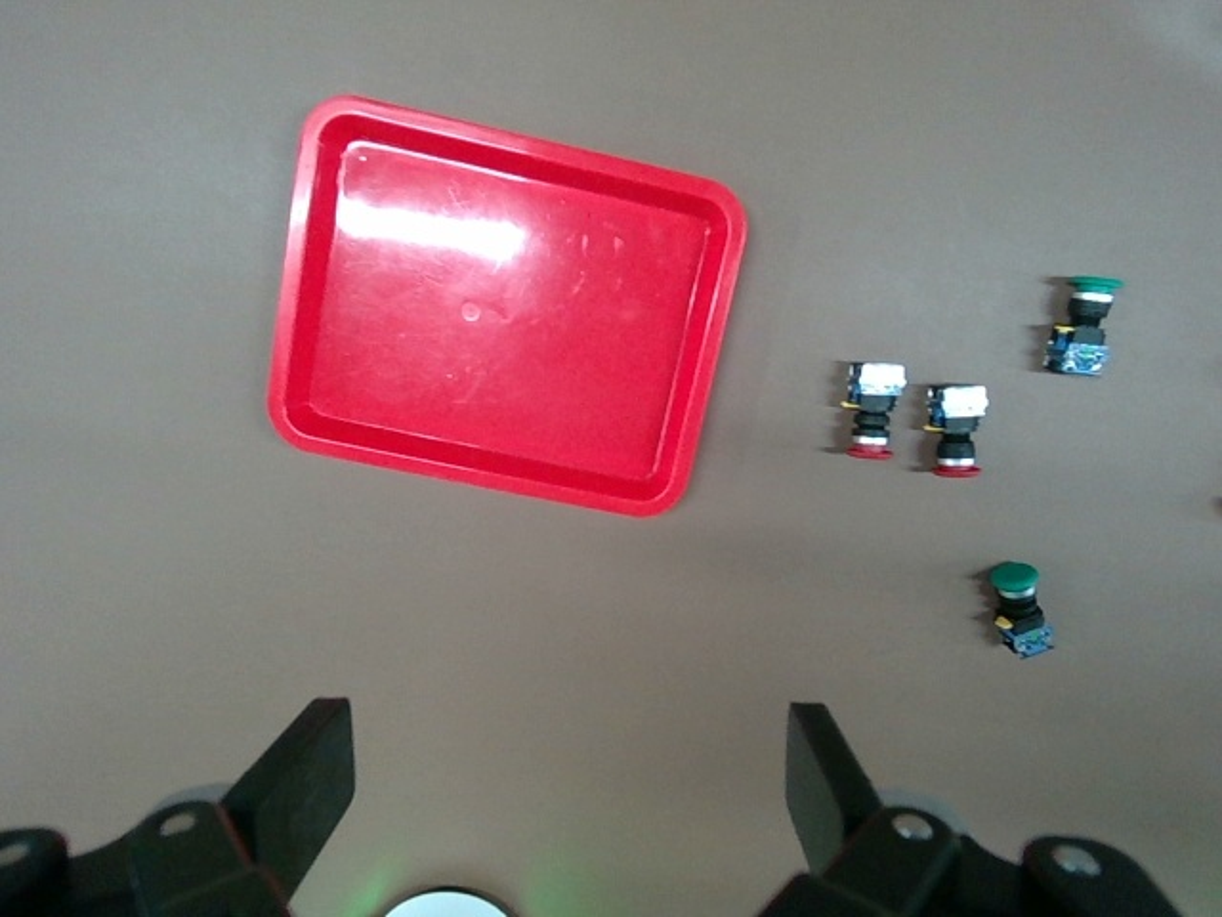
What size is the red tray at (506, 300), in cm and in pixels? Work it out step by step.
Actual span ≈ 33.2 cm
Edge pixels: (285, 263), (715, 361)
Span in the image = sqrt((715 - 285)^2 + (361 - 263)^2) = 441 px
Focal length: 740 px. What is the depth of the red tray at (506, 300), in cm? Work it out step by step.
Depth = focal length * actual span / span in the image = 740 * 33.2 / 441 = 55.7 cm
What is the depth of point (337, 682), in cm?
64.7
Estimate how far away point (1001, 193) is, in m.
0.592
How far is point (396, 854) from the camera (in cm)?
68.7
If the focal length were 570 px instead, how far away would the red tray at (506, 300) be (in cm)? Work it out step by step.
Depth = focal length * actual span / span in the image = 570 * 33.2 / 441 = 42.9 cm
